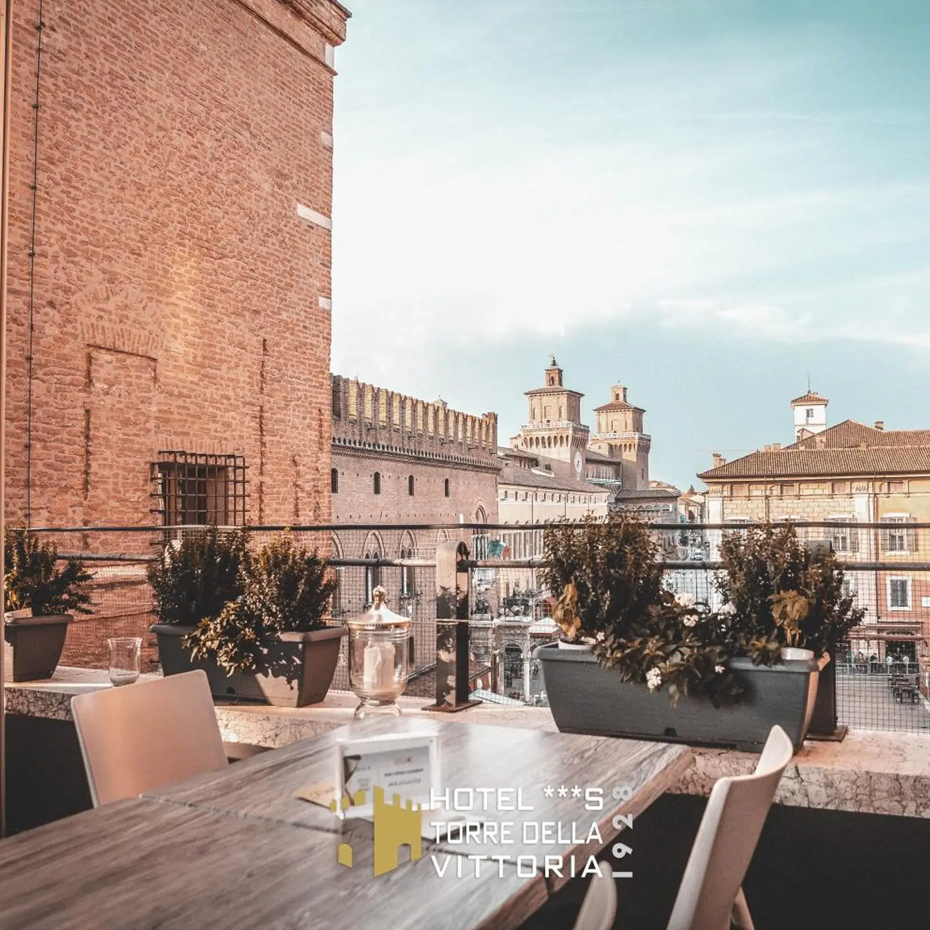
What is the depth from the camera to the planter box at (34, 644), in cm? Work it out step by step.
Edges: (35, 615), (35, 681)
Physical size across the view: about 26.6 cm
Size in the image = 681 - 615 = 66 px
Focal length: about 910 px
Distance = focal length * physical size / size in the image = 910 * 26.6 / 66 = 366.8 cm
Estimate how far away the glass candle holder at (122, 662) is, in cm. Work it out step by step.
Edges: (123, 637), (123, 685)
Physical size across the view: about 16.0 cm
Size in the image = 685 - 637 = 48 px
Distance = focal length * physical size / size in the image = 910 * 16.0 / 48 = 303.3 cm
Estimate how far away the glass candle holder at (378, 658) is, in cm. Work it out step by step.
Edges: (378, 612), (382, 712)
Physical size across the view: about 26.6 cm
Size in the image = sqrt((382 - 378)^2 + (712 - 612)^2) = 100 px
Distance = focal length * physical size / size in the image = 910 * 26.6 / 100 = 242.1 cm
